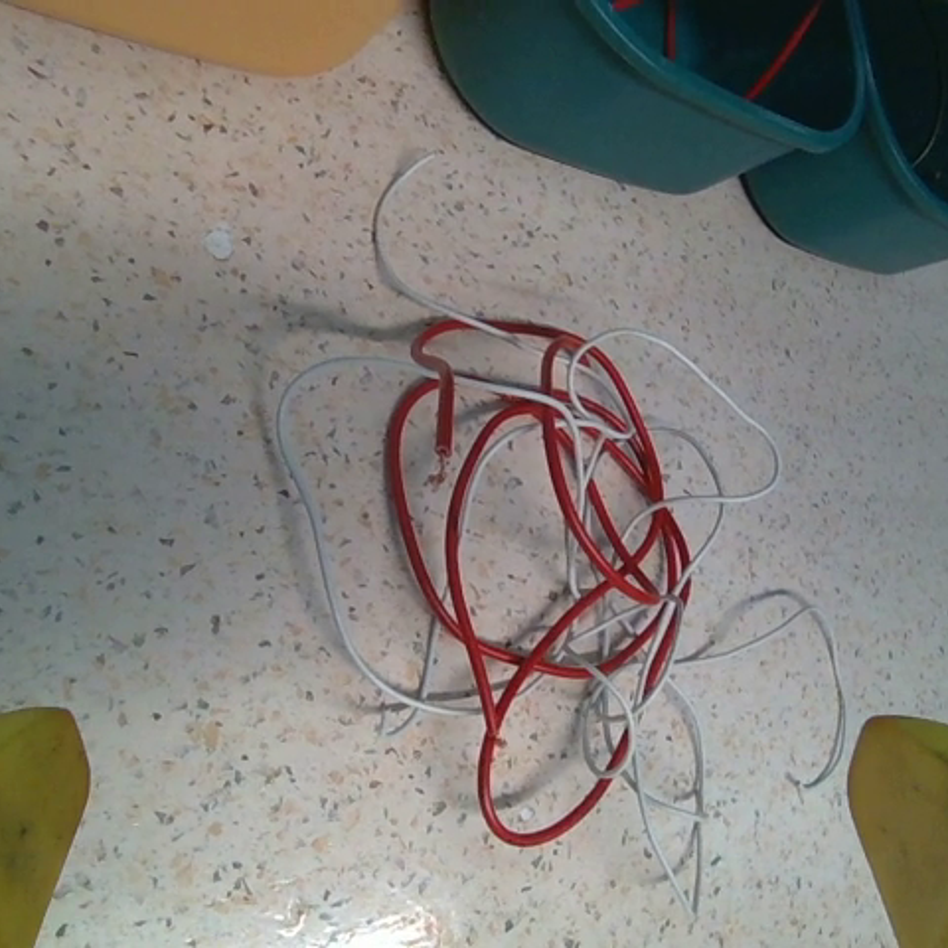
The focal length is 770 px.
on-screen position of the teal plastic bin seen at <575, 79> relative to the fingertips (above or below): above
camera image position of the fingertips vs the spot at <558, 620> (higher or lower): lower
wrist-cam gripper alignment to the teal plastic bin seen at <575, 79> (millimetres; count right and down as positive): 30, -74
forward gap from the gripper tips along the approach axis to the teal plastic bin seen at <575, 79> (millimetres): 179
